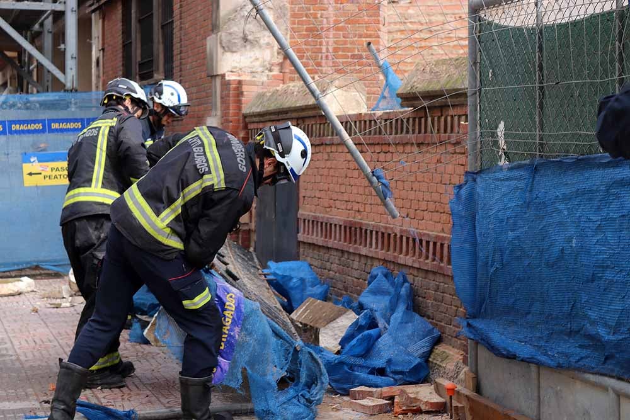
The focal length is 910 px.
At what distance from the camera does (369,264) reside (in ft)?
26.6

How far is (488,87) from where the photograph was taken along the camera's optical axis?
559cm

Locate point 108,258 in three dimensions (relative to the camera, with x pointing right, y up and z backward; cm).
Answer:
(-123, -29, -541)

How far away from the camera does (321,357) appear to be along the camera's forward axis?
6.77 metres

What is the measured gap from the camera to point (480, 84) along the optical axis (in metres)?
5.67

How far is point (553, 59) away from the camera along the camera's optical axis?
4984 millimetres

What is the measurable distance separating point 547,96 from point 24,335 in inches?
217

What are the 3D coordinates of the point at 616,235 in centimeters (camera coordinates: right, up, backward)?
(145, -12, -438)

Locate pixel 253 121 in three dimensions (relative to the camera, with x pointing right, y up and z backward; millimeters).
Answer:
(-735, 1063, -10875)

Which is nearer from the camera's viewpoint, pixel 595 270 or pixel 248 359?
pixel 595 270

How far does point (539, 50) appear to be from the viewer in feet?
16.7

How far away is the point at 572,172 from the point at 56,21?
55.6 ft

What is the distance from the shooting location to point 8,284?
10.8 metres

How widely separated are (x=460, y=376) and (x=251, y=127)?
218 inches

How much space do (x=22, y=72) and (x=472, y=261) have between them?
13.2m

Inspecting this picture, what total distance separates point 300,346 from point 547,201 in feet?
6.92

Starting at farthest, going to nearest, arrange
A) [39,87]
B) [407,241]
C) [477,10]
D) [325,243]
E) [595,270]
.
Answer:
1. [39,87]
2. [325,243]
3. [407,241]
4. [477,10]
5. [595,270]

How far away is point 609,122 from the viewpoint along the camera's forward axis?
3.37 meters

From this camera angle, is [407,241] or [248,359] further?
[407,241]

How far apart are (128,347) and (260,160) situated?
3392 mm

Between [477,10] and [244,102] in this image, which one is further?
[244,102]

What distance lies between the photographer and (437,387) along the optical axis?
6.18 meters

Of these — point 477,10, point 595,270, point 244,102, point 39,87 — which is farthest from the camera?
point 39,87
